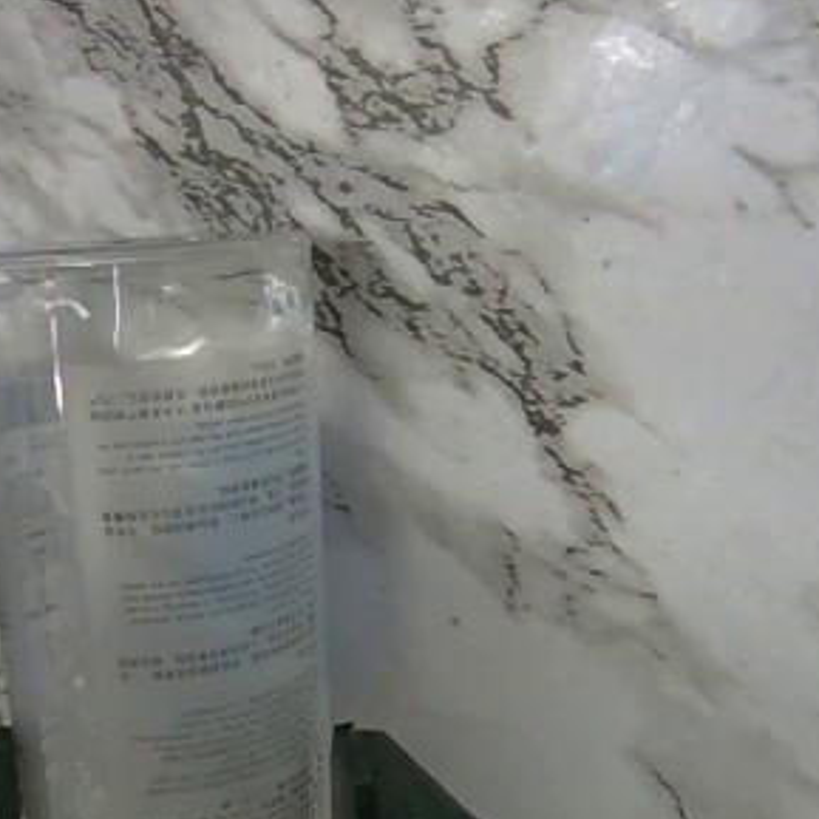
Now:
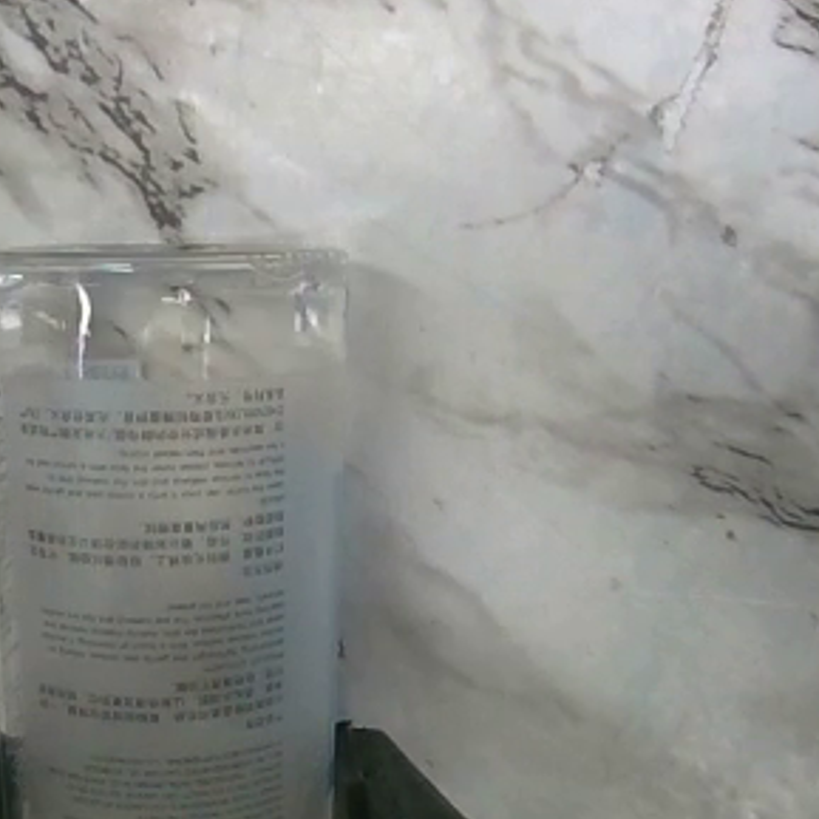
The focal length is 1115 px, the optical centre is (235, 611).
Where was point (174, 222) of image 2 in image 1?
[552, 428]
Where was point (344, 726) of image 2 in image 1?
on the gripper
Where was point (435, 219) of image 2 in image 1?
out of view
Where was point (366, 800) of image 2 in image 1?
on the gripper
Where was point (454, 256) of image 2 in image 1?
out of view
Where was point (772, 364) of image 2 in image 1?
out of view
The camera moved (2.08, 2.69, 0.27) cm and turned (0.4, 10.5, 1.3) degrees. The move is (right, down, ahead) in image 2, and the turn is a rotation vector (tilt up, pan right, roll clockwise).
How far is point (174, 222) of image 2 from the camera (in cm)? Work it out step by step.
Match in image 1: (552, 428)
Lens distortion: small
With the camera's turn undone = (552, 428) rotated by (-0.4, -10.5, -1.3) degrees = (336, 437)
Disparity in y = 437 − 222 = 215 px
Pixels from centre = 437 − 611 = -174 px
Depth = (focal length × move down − pixels from centre × move ahead) ÷ disparity = (1115 × 2.69 − (-174) × 0.27) ÷ 215 = (2999.35 − (-46.98)) ÷ 215 = 3046.33 ÷ 215 = 14.2 cm
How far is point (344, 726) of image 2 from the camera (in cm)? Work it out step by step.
Match in image 1: it moves with the camera, so can't triangulate
Depth ≈ 14.8 cm
